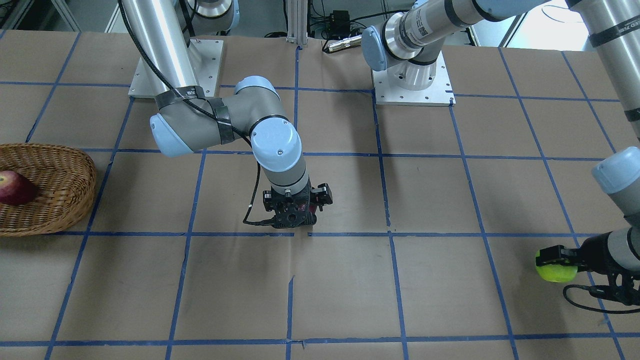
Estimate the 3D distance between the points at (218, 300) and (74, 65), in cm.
89.4
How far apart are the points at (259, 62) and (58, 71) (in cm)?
62.2
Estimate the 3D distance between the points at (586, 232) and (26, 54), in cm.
172.1
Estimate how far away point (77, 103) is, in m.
1.03
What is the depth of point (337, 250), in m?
0.84
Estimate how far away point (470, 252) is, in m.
0.85
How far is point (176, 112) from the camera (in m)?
0.57
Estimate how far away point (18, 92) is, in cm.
103.5
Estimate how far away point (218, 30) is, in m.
1.00
